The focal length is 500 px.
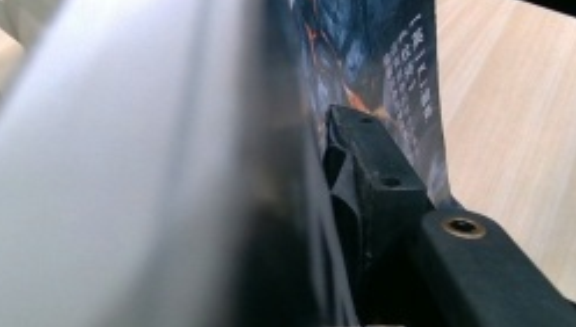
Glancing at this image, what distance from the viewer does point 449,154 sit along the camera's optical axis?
13.62 inches

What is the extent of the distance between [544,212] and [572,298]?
0.055 metres

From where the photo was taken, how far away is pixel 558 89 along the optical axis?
39.1 centimetres

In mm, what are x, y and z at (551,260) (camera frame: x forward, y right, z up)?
(302, 149, -55)

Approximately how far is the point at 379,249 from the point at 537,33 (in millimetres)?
423

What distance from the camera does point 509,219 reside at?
317 millimetres

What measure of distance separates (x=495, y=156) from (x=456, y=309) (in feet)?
1.016

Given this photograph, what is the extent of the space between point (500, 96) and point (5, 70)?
0.378 meters

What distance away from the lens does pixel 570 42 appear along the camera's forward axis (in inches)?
16.76

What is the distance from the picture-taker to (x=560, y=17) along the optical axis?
1.470 ft

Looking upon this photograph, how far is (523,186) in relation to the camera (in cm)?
33.4

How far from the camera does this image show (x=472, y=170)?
1.113 feet

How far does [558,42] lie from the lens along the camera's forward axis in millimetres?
425

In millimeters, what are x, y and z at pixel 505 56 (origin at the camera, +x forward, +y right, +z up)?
(412, 174, 87)

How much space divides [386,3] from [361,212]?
0.097 metres

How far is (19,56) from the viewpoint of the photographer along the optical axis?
0.380 m

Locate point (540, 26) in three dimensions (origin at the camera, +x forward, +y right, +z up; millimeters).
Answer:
(438, 215, 118)
